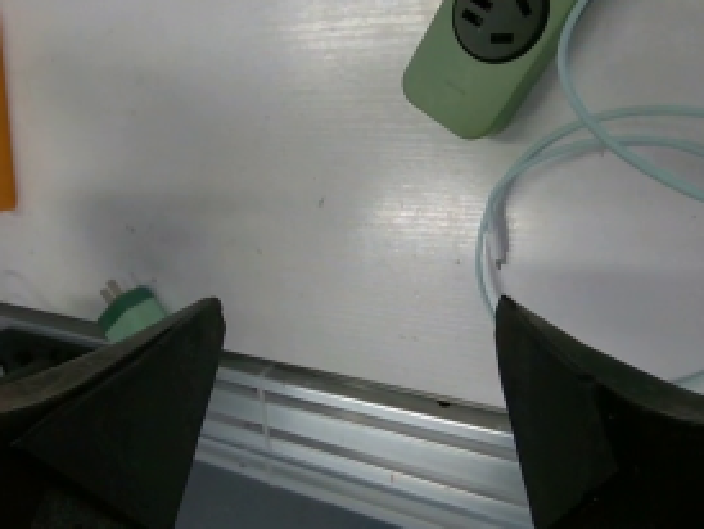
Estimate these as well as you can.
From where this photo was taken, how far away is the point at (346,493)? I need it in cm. 34.7 cm.
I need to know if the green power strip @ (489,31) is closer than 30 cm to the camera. Yes.
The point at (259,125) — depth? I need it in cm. 29.2 cm.
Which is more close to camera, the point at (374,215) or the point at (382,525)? The point at (374,215).
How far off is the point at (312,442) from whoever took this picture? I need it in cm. 35.1 cm.
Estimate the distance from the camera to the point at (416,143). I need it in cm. 25.1 cm.
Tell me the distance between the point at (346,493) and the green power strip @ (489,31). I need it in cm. 29.5 cm.
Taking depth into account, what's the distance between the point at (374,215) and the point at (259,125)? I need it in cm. 8.6 cm.
